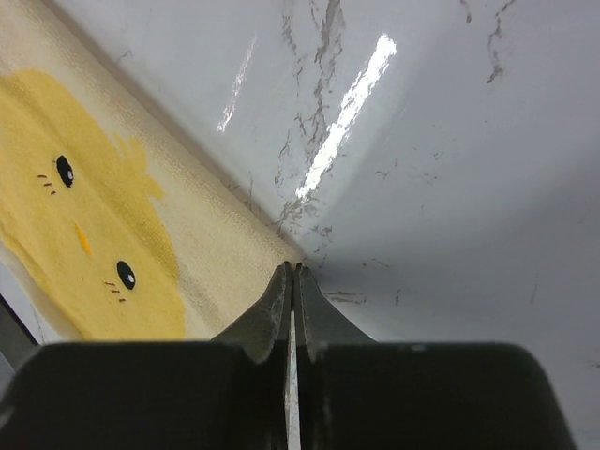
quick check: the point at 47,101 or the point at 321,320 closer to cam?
Checking the point at 47,101 against the point at 321,320, the one with less depth is the point at 321,320.
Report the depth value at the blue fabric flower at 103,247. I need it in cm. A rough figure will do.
I can't see the blue fabric flower here.
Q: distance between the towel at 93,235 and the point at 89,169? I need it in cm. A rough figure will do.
The towel at 93,235 and the point at 89,169 are 5cm apart.
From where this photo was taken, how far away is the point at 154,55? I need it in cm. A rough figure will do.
The depth of the point at 154,55 is 16cm.
